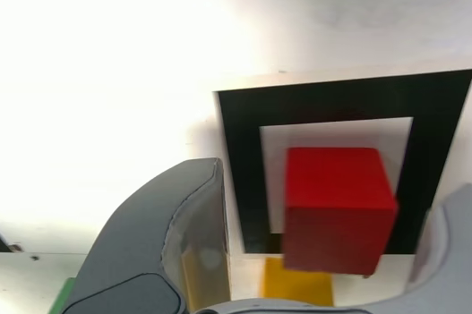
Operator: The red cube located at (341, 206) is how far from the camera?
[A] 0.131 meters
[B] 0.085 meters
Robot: A
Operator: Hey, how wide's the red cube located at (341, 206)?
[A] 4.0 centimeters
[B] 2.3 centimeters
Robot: A
